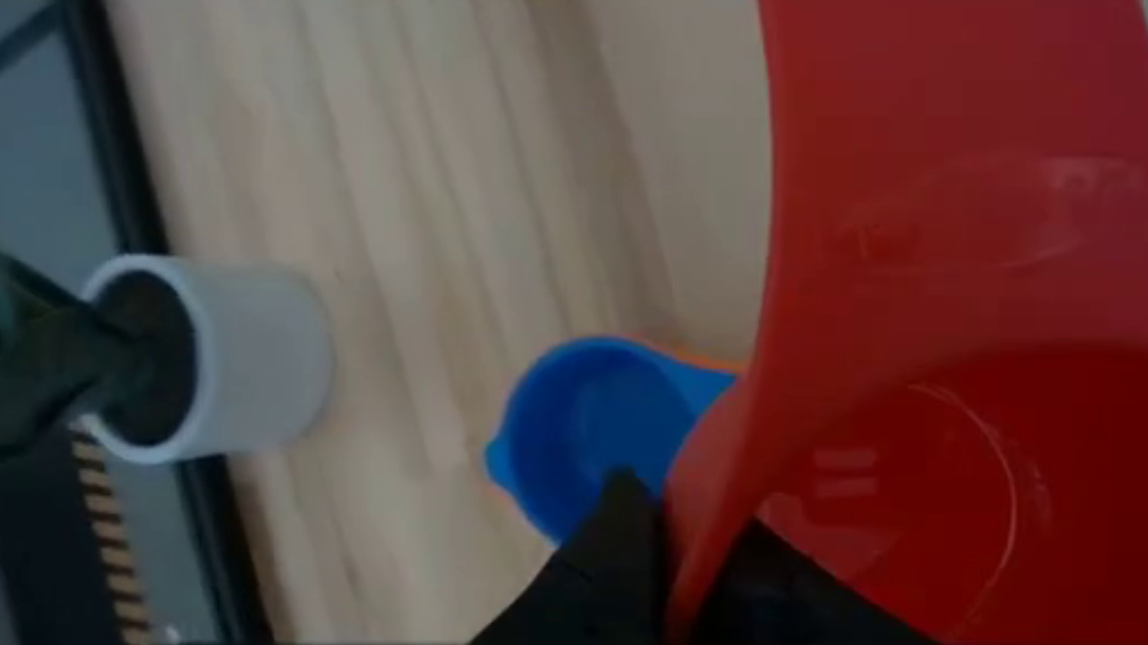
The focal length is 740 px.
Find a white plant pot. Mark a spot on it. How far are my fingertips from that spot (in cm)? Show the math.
Where the fingertips would meet: pixel (672, 512), depth ≈ 11.0 cm
White plant pot: pixel (254, 311), depth ≈ 34.5 cm
Ahead = object depth - fingertip depth = 34.5 - 11.0 = 23.5 cm
Right of the fingertips ≈ -17.6 cm
Down from the fingertips ≈ -5.4 cm
Straight-line distance = √(ahead² + right² + down²) = √(23.5² + (-17.6)² + (-5.4)²) = 29.9 cm
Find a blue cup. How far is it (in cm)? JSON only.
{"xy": [607, 403], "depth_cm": 30.1}
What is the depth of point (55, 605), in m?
1.740
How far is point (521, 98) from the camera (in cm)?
33.2
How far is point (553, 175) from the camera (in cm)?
32.8
